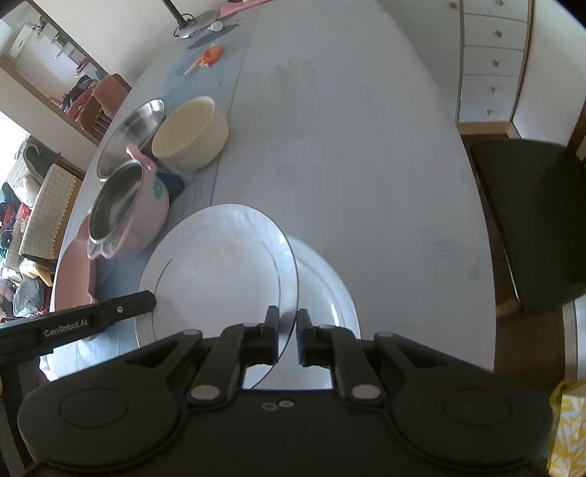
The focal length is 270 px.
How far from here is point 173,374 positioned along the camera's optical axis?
0.063m

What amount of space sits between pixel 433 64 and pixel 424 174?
32.88 inches

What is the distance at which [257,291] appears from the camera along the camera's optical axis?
168 mm

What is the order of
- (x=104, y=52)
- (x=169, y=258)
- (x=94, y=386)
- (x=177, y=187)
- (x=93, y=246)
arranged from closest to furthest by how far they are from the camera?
(x=94, y=386) < (x=169, y=258) < (x=93, y=246) < (x=177, y=187) < (x=104, y=52)

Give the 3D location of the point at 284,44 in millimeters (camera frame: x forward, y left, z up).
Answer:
(426, 6, 406)

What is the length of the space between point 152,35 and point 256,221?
4.337 ft

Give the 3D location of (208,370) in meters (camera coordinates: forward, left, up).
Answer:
(0.065, 0.021, -0.032)

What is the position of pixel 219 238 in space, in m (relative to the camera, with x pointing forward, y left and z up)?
(0.189, 0.048, 0.008)

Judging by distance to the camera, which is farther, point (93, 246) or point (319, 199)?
point (93, 246)

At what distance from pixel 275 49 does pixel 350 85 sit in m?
0.228

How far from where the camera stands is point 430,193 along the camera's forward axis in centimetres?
23.1

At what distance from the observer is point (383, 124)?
10.92 inches

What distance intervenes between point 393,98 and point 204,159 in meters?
0.258

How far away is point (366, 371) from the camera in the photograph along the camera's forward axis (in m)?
0.065

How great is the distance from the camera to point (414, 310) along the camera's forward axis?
20.5 cm

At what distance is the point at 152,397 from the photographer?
5.0cm

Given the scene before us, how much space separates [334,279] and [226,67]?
0.509m

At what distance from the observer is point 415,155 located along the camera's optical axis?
0.250 meters

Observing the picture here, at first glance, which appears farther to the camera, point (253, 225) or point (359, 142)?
point (359, 142)

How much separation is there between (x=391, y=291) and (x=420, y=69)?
31.1 centimetres

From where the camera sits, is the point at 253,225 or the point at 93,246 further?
the point at 93,246

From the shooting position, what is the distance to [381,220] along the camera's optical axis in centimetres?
24.2

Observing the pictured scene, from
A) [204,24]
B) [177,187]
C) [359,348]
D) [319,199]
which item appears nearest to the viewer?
[359,348]
